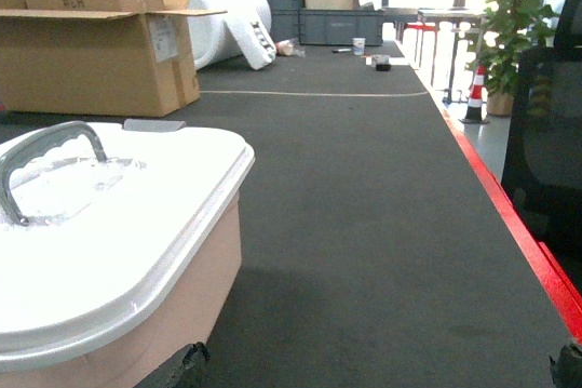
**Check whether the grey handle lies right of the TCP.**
no

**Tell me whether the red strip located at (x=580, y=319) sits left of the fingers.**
no

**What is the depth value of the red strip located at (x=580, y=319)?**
around 45.0 cm

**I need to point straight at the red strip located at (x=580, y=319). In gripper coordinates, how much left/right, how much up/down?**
24.0 cm to the right and 21.1 cm down

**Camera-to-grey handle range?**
around 33.2 cm

